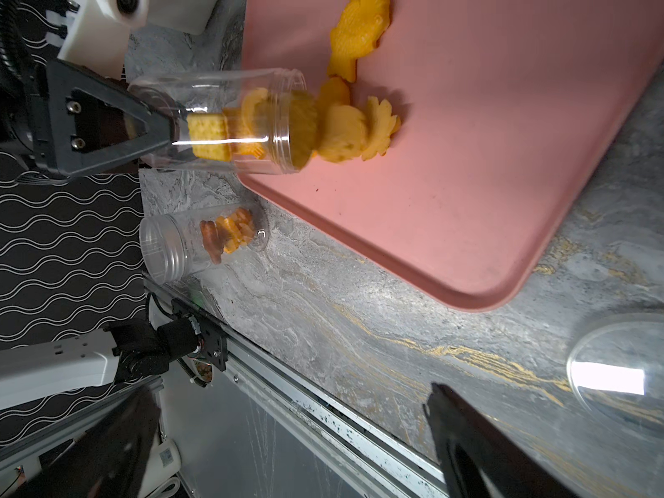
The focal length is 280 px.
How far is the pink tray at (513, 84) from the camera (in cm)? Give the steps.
True size ≈ 15.2 cm
Opposite edges: (381, 39), (593, 169)
Size in the image = √((593 − 381)² + (169 − 39)²) = 249 px
Depth = focal length × true size ÷ size in the image = 280 × 15.2 ÷ 249 = 17.1 cm
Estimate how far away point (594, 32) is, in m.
0.137
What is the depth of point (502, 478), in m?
0.065
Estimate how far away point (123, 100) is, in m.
0.184
